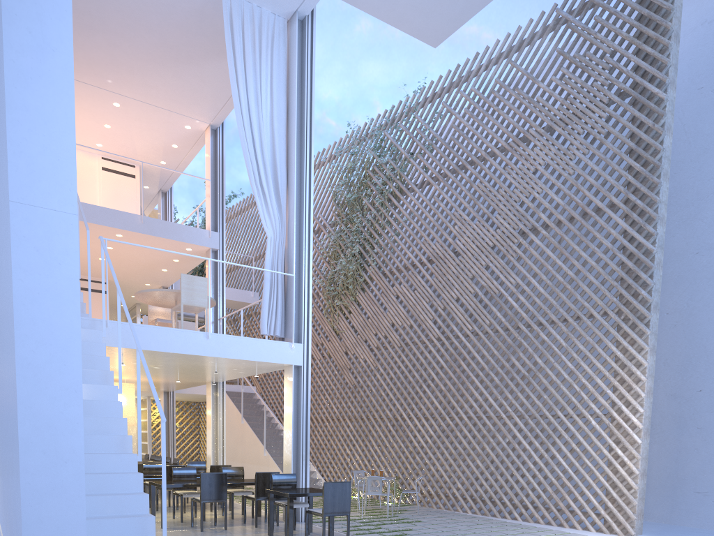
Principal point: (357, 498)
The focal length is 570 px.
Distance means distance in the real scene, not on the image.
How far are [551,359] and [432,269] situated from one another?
66.4 inches

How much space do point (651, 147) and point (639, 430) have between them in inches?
78.5

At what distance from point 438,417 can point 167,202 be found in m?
4.65

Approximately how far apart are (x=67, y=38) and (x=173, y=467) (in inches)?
121

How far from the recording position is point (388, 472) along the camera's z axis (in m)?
6.35

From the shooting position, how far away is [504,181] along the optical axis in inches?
198

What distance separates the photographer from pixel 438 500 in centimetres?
572

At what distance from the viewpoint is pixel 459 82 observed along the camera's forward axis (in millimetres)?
5422

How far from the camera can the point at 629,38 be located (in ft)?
13.4

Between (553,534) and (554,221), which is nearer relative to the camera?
(553,534)

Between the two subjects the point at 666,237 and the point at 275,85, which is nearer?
the point at 275,85

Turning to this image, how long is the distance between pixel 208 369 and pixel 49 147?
3069 mm

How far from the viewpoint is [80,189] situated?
6291 mm

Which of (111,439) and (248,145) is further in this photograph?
(248,145)

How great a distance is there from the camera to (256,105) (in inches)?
164

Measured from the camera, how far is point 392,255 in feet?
19.8

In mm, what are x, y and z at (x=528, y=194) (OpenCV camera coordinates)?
(1425, -2532, 4775)

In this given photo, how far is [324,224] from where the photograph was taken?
7.03 metres

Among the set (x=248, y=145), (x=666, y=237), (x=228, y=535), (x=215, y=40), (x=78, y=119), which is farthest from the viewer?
(x=78, y=119)

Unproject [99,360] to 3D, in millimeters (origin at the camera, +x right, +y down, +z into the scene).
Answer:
(-1506, -808, 3354)

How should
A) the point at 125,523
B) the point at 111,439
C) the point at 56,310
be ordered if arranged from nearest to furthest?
the point at 56,310 < the point at 125,523 < the point at 111,439

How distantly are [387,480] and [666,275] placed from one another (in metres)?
3.01

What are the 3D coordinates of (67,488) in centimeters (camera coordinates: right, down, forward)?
(-97, -3, 193)
